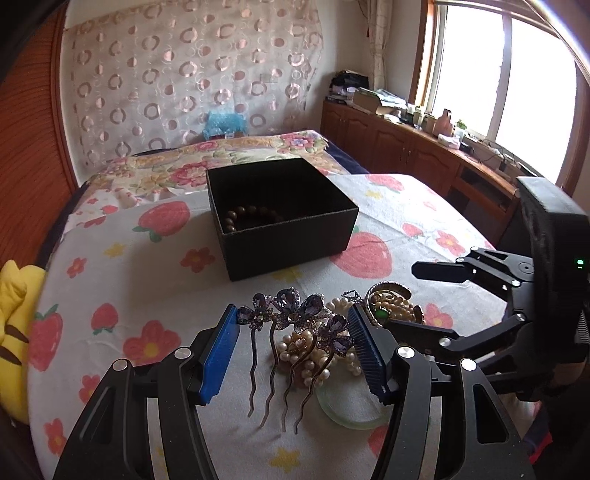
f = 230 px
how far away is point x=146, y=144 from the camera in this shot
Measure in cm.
Roughly 149.4 cm

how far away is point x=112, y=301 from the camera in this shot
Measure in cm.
Roughly 16.5 cm

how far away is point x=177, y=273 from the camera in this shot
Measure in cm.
Roughly 20.0 cm

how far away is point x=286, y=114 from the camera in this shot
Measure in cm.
Roughly 184.9 cm

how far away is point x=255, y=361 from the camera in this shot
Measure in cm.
Roughly 14.7 cm

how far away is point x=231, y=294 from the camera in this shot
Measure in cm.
Roughly 19.2 cm

